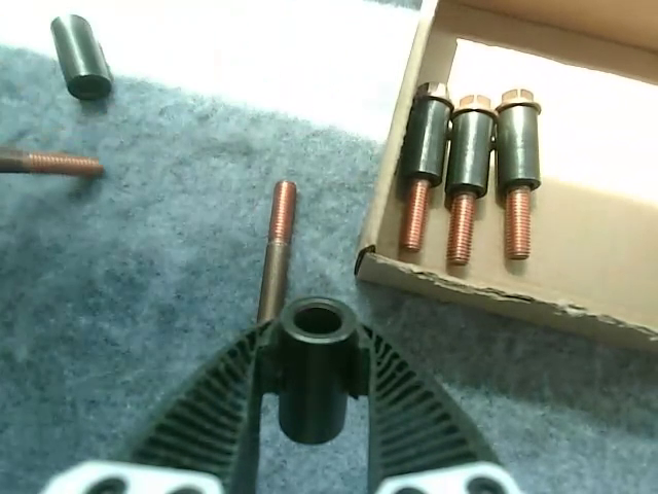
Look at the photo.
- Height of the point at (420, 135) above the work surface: 0.016 m
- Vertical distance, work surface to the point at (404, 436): 0.103 m
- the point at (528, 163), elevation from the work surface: 0.016 m
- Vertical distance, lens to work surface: 0.193 m
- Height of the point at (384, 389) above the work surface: 0.091 m
